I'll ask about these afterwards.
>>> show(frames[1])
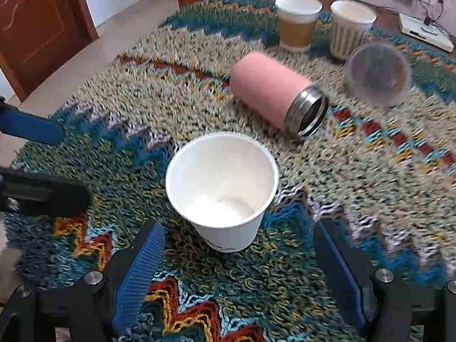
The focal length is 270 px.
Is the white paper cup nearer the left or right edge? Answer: Right.
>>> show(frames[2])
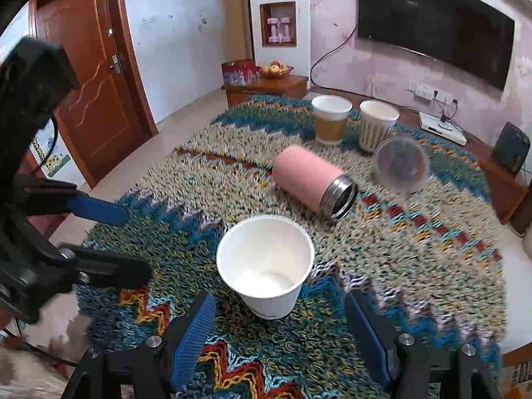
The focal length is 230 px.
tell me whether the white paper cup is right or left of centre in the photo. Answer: Right.
